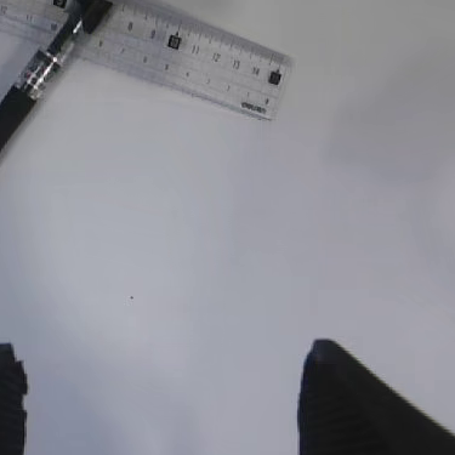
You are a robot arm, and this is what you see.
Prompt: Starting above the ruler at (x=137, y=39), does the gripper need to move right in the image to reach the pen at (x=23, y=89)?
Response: No

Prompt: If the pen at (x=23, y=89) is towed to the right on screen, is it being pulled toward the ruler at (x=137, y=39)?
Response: Yes

